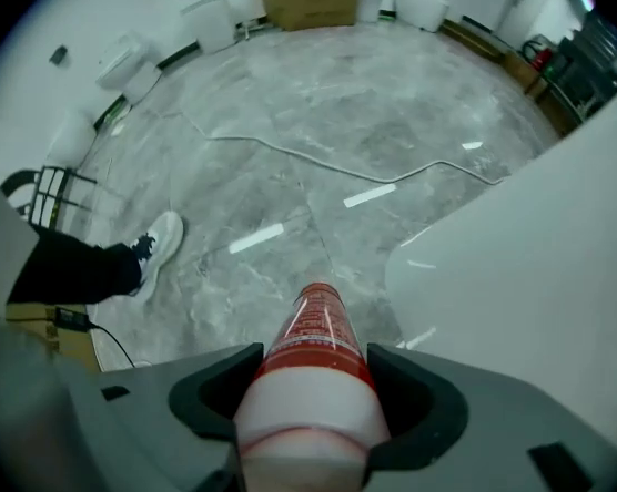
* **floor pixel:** (323, 145)
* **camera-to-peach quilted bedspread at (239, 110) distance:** Not visible.
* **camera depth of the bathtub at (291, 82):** Bathtub not visible.
